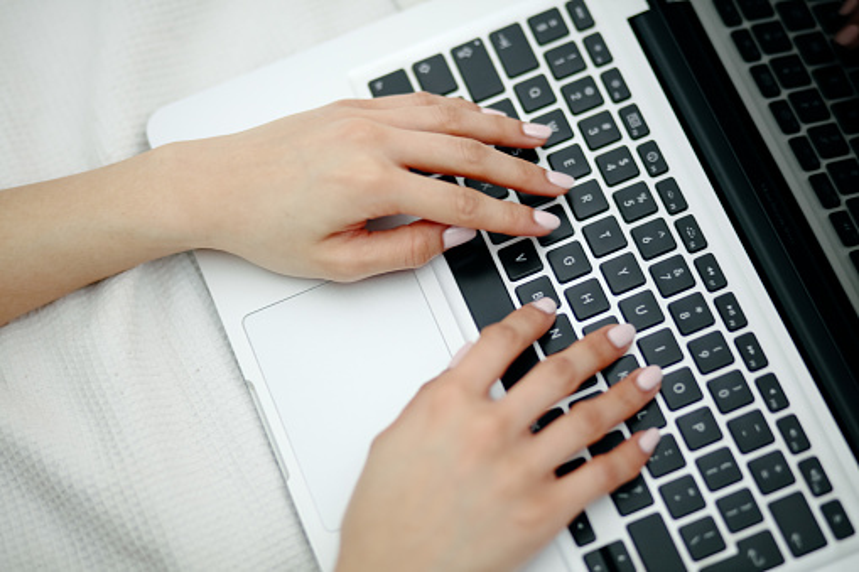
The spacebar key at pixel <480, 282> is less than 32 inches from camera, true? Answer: Yes.
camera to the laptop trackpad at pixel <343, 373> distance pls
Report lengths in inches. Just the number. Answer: 17.3
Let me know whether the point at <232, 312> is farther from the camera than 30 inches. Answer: No.
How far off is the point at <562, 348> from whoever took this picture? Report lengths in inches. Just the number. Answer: 17.1
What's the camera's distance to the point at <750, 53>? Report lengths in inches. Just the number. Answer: 17.7
